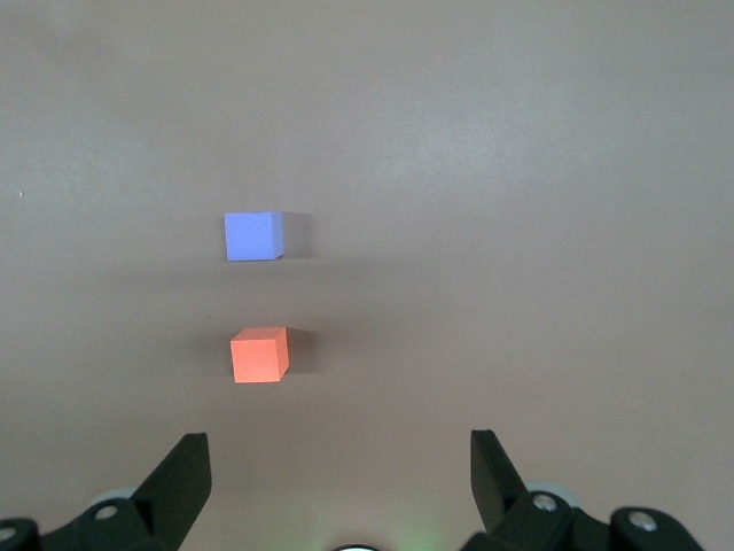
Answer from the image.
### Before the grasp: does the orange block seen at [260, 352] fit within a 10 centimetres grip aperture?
yes

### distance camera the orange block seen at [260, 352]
59.6 centimetres

